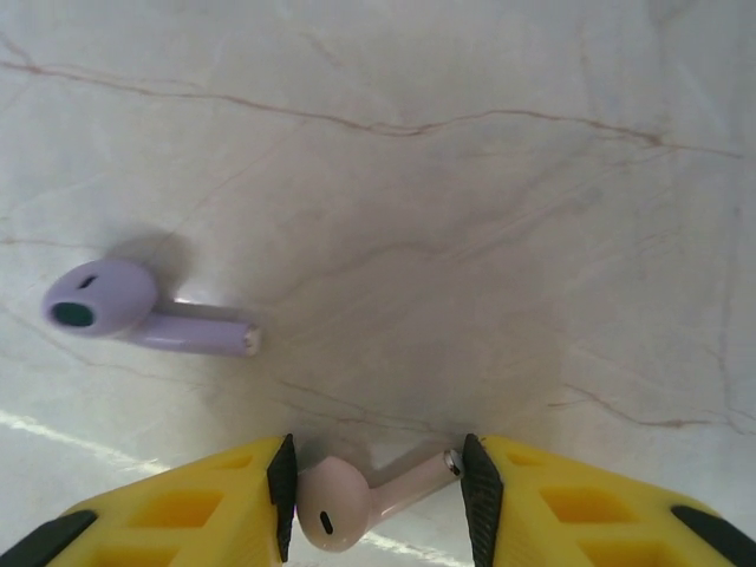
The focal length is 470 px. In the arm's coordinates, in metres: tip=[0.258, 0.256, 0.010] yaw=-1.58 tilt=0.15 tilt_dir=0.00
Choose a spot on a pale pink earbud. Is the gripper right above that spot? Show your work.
Pale pink earbud: pixel (336, 506)
Going straight down, the gripper lands at: (379, 460)
Offset right in the image: about -0.008 m
Offset up in the image: about -0.003 m
Image right, in the arm's axes = (cos(yaw), sin(yaw)) = (cos(-1.58), sin(-1.58)) = (-0.009, -1.000)
Image up, in the arm's axes = (-sin(yaw), cos(yaw)) = (1.000, -0.009)
Move = offset right * image right + offset up * image up = -0.008 * (-0.009, -1.000) + (-0.003) * (1.000, -0.009) = (-0.003, 0.008) m
New position = tip + move = (0.258, 0.256) + (-0.003, 0.008) = (0.255, 0.264) m
Length of the move = sqrt((-0.003)^2 + 0.008^2) = 0.009 m
Lined up (within 0.02 m)? 0.009 < 0.02, so yes
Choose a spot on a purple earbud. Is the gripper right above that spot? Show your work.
Purple earbud: pixel (118, 305)
Going straight down, the gripper lands at: (379, 460)
Offset right in the image: about -0.039 m
Offset up in the image: about 0.039 m
Image right, in the arm's axes = (cos(yaw), sin(yaw)) = (cos(-1.58), sin(-1.58)) = (-0.009, -1.000)
Image up, in the arm's axes = (-sin(yaw), cos(yaw)) = (1.000, -0.009)
Move = offset right * image right + offset up * image up = -0.039 * (-0.009, -1.000) + 0.039 * (1.000, -0.009) = (0.039, 0.039) m
New position = tip + move = (0.258, 0.256) + (0.039, 0.039) = (0.297, 0.295) m
Length of the move = sqrt(0.039^2 + 0.039^2) = 0.055 m
Lined up (within 0.02 m)? 0.055 >= 0.02, so no
